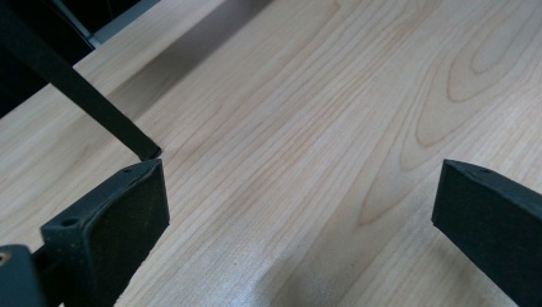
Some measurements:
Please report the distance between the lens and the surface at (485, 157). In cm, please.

~12.9 cm

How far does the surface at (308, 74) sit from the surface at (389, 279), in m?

~0.155 m

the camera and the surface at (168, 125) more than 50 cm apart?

no

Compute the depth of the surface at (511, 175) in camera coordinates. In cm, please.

~12.0 cm

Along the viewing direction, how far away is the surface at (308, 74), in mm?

~217 mm

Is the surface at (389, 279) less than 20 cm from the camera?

yes

